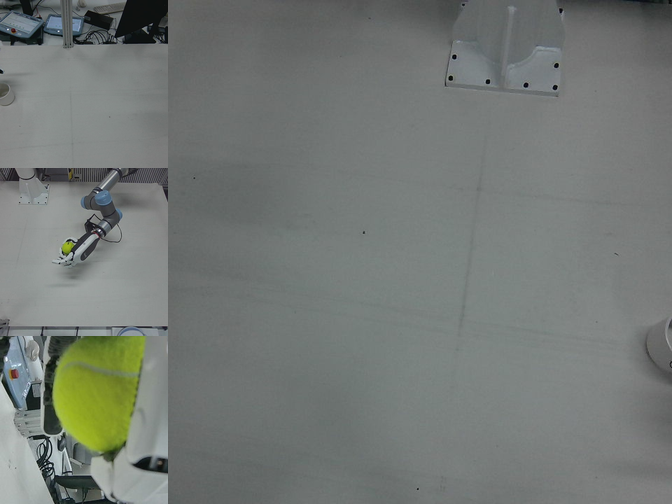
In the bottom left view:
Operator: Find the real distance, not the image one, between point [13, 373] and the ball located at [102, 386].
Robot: 0.720 m
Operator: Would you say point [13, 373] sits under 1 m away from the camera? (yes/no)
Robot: yes
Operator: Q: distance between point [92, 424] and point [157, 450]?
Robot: 0.035 m
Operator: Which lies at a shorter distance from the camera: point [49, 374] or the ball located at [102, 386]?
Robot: the ball located at [102, 386]
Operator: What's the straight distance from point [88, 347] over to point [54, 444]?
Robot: 1.222 m
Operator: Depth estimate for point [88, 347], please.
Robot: 0.104 m
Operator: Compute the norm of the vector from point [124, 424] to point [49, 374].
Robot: 0.100 m
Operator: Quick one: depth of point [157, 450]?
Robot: 0.081 m
